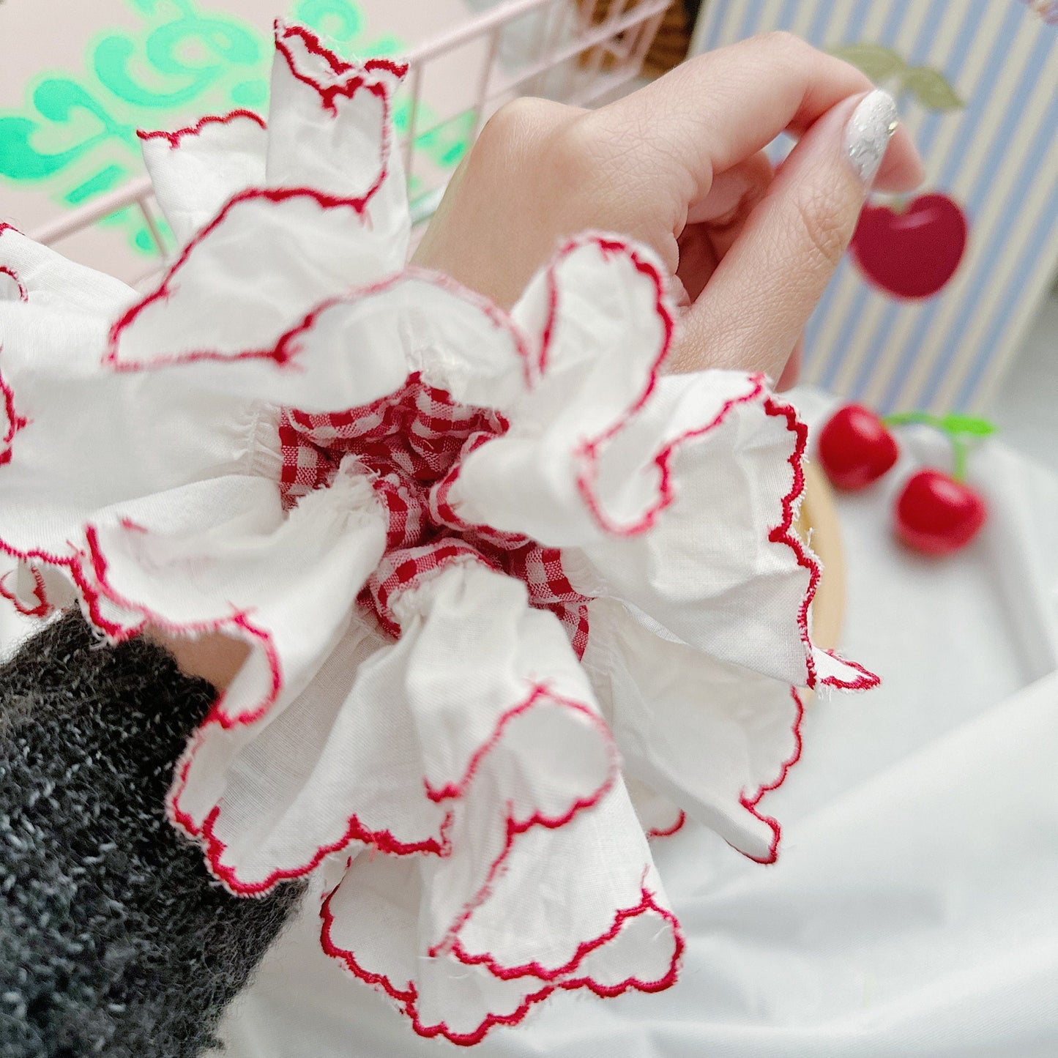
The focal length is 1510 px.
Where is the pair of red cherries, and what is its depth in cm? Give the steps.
Position in the image: (925, 491)
Opposite edges: (829, 419), (980, 527)
Size in pixels = √((980 - 829)² + (527 - 419)²) = 186 px
Real size ≈ 4.3 cm
Distance from the camera = focal length · real size / size in pixels = 1510 · 4.3 / 186 = 34.9 cm
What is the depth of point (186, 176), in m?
0.180
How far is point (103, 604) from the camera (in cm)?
15.5
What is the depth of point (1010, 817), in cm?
26.6
